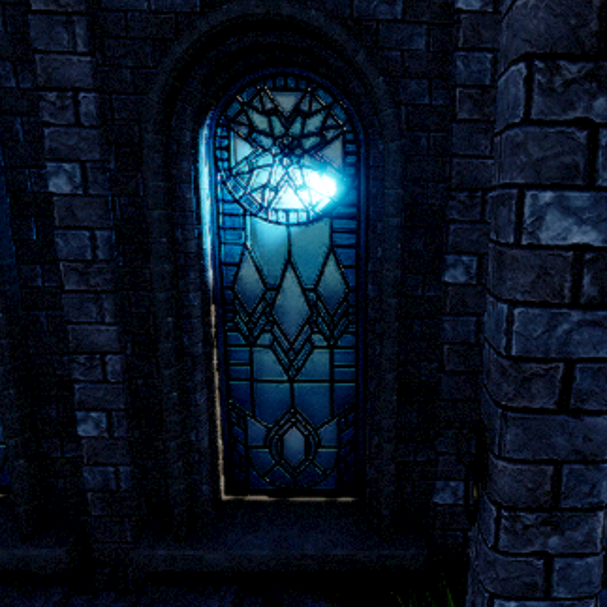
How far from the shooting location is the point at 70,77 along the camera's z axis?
192 inches

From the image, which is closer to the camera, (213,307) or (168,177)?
(168,177)

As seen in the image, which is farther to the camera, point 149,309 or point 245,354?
point 245,354

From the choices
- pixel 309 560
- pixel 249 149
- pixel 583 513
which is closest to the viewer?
pixel 583 513

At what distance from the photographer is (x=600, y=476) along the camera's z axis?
2.08m

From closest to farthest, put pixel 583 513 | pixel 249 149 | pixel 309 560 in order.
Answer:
pixel 583 513 < pixel 309 560 < pixel 249 149

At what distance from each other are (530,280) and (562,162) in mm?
398

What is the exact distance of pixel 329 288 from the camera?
17.5ft

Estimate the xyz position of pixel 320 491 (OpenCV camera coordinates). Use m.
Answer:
(0.18, 1.81, 5.62)

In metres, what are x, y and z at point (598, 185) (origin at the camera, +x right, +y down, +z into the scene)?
(0.99, -0.39, 1.92)

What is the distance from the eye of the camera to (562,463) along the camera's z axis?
6.83 ft

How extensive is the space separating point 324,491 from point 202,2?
409cm

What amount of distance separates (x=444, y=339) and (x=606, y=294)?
112 inches

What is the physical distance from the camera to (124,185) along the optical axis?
5.02 metres

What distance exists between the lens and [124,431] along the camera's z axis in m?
5.26

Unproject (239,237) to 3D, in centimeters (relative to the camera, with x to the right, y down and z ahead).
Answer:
(-49, -52, 536)

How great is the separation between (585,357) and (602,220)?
18.9 inches

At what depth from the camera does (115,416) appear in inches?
207

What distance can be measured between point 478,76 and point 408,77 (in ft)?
1.68

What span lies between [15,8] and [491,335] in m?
4.35

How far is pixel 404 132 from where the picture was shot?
15.3 ft

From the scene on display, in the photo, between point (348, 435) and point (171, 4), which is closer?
point (171, 4)

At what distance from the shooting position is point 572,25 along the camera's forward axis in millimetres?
1872
